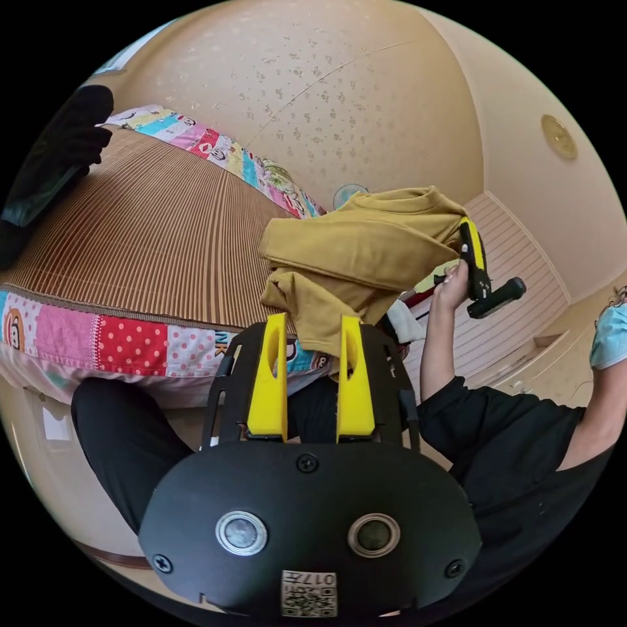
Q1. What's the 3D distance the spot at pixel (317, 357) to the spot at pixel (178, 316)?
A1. 466 mm

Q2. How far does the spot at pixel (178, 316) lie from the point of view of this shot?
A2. 330 mm

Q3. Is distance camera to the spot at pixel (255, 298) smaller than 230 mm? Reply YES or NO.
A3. NO

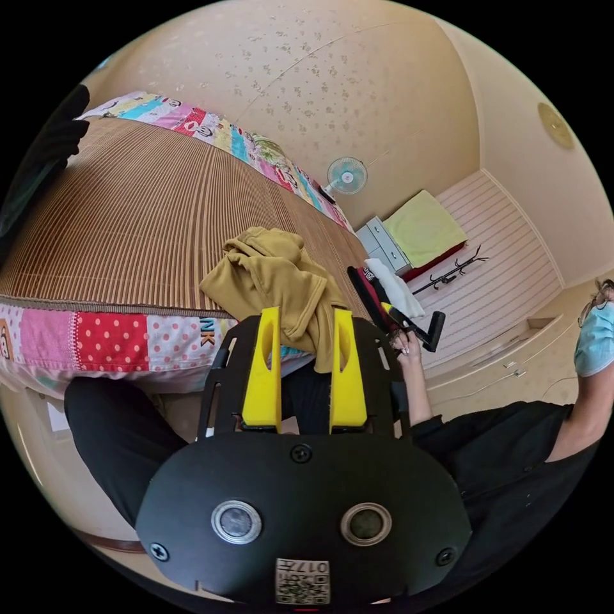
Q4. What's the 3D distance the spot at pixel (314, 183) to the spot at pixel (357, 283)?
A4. 1653 mm

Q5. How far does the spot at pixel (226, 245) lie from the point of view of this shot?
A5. 469 mm

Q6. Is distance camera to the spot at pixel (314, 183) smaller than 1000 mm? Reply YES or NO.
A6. NO

